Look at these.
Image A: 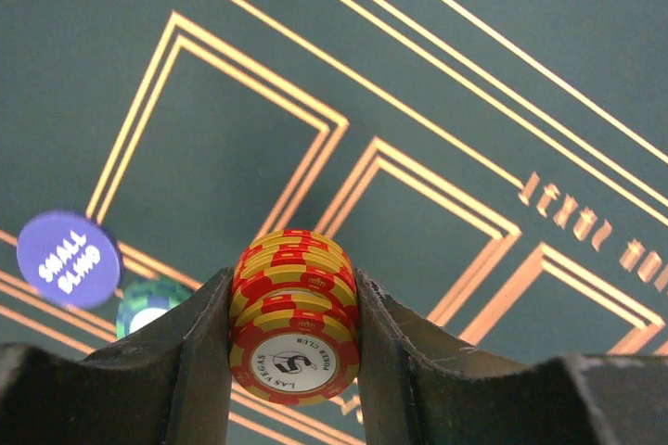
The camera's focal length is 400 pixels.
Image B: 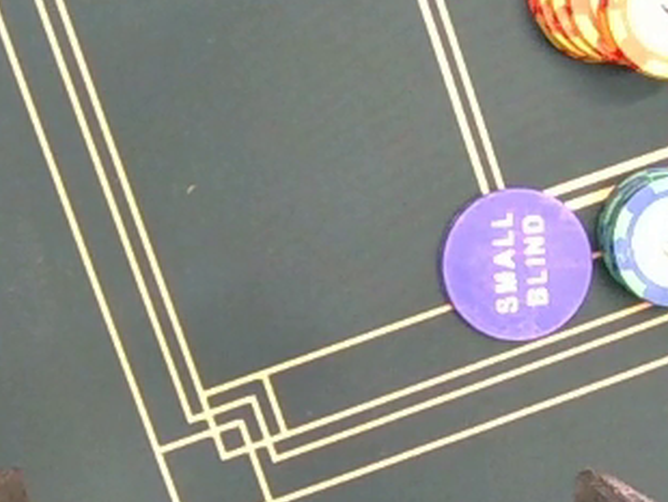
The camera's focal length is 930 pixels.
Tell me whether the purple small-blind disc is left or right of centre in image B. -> right
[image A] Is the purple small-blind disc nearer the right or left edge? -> left
